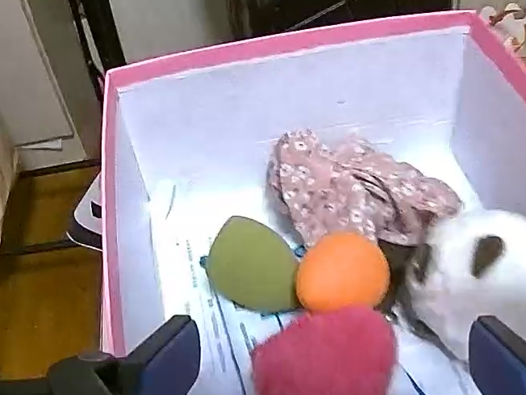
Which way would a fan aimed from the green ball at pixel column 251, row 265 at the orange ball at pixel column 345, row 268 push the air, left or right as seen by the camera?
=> Right.
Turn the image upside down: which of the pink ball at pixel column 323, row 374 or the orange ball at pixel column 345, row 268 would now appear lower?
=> The orange ball.
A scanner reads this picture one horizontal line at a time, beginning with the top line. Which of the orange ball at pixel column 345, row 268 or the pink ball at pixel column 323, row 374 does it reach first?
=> The orange ball.
